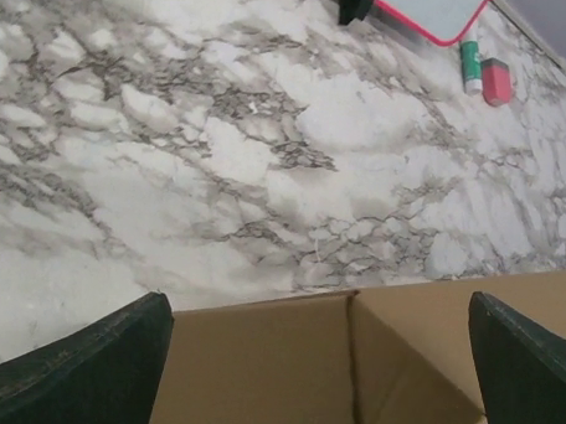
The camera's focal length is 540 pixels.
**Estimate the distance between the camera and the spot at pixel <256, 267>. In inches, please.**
15.0

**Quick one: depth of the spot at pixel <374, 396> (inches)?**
6.7

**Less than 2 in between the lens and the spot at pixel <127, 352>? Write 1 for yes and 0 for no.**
0

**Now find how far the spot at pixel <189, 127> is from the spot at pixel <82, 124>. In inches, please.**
2.7

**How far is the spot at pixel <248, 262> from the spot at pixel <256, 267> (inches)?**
0.3

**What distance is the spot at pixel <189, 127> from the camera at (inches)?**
14.5

